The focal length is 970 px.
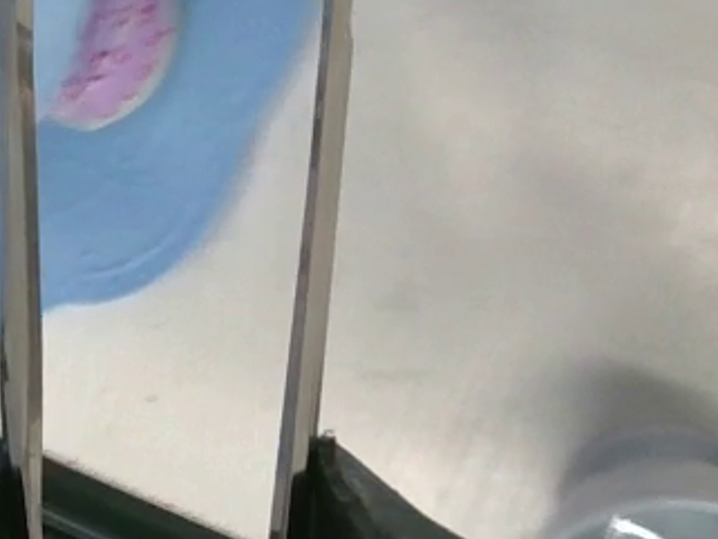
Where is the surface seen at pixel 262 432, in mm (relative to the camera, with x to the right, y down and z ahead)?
(-36, 60, 355)

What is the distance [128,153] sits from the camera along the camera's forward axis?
0.346m

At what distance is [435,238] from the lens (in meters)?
0.332

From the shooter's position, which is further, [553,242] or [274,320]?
[274,320]

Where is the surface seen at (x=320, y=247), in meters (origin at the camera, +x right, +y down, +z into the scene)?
(-0.015, -0.007, 0.341)

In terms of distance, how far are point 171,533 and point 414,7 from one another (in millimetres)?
214

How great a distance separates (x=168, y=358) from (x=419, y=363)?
0.308 ft

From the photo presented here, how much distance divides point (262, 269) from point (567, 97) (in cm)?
11.3

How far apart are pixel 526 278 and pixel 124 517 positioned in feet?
0.600

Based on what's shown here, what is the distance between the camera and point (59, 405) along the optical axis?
0.373m

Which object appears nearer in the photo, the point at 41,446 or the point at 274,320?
the point at 274,320

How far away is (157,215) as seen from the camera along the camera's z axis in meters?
0.340

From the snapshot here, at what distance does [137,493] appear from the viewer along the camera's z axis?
1.218 feet

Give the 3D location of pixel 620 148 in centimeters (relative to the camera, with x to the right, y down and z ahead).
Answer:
(7.7, -3.6, 31.7)

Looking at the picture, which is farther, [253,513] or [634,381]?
[253,513]

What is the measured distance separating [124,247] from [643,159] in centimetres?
17.2

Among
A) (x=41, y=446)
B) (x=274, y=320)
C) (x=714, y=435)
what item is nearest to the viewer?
(x=714, y=435)

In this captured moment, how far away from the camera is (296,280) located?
34.4 cm

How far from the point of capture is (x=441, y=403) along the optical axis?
0.339 metres

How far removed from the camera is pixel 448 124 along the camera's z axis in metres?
0.327

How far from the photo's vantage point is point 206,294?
1.158 feet

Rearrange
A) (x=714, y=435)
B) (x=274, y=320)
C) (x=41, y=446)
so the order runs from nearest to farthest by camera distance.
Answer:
(x=714, y=435) < (x=274, y=320) < (x=41, y=446)

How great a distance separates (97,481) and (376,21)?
20.6cm
